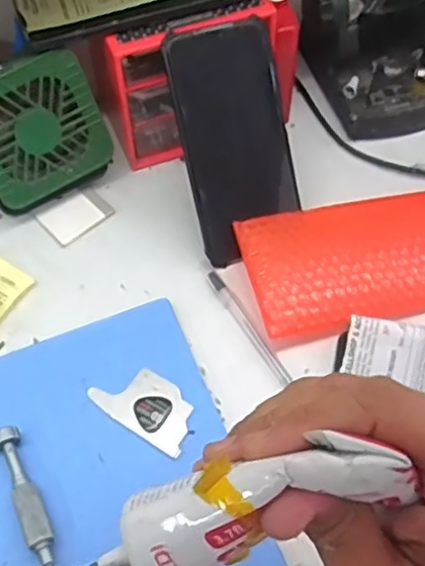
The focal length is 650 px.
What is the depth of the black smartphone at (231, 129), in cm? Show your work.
Opposite edges: (193, 31), (239, 258)
Real size across the view ≈ 16.7 cm
Apparent size = √((239 - 193)² + (258 - 31)²) = 232 px
Depth = focal length · real size / apparent size = 650 · 16.7 / 232 = 46.8 cm
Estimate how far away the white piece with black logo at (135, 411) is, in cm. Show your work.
Opposite edges: (87, 390), (180, 452)
Real size across the view ≈ 7.3 cm
Apparent size = √((180 - 87)² + (452 - 390)²) = 112 px
Depth = focal length · real size / apparent size = 650 · 7.3 / 112 = 42.4 cm
